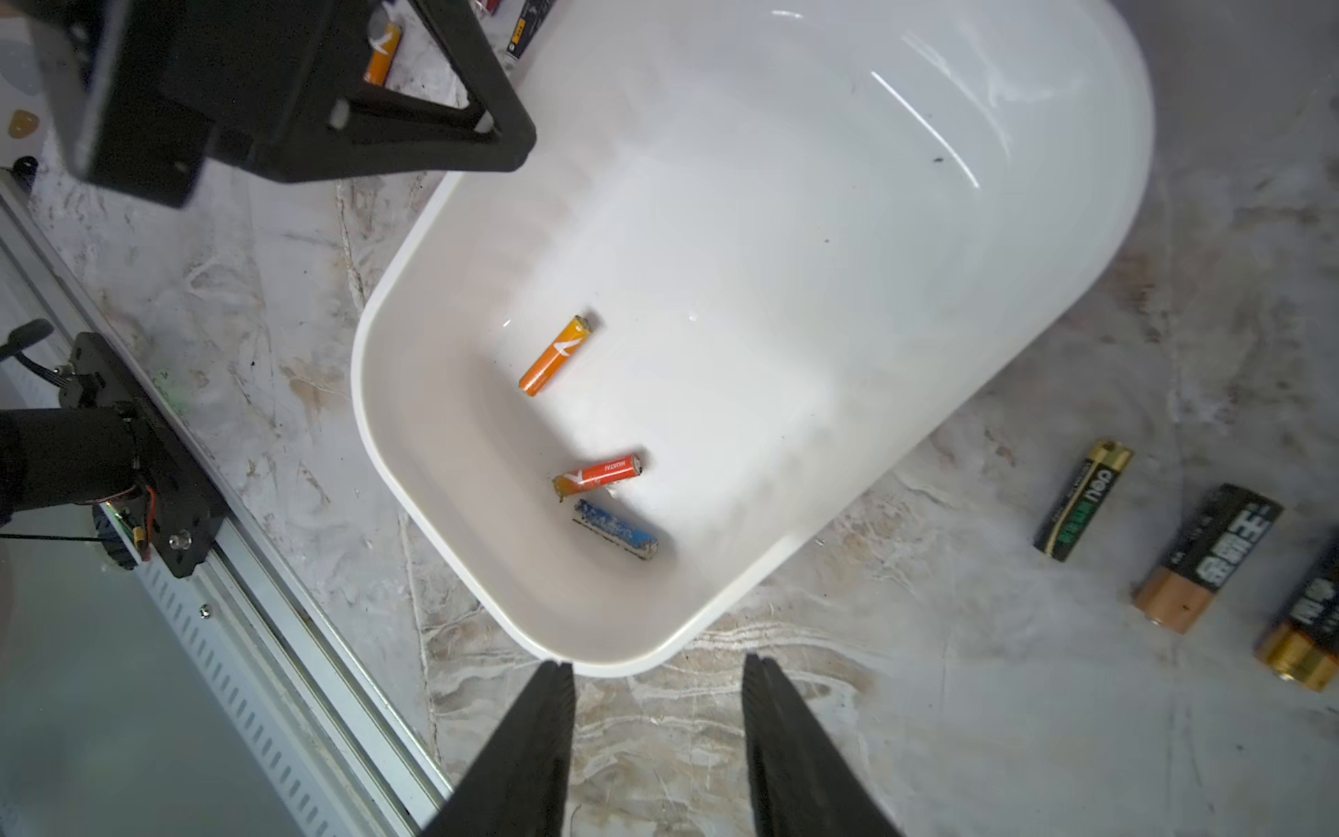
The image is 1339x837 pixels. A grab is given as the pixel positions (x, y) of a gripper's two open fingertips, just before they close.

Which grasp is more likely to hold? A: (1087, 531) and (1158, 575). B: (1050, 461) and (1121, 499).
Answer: B

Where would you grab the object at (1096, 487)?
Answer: [[1029, 475], [1124, 521]]

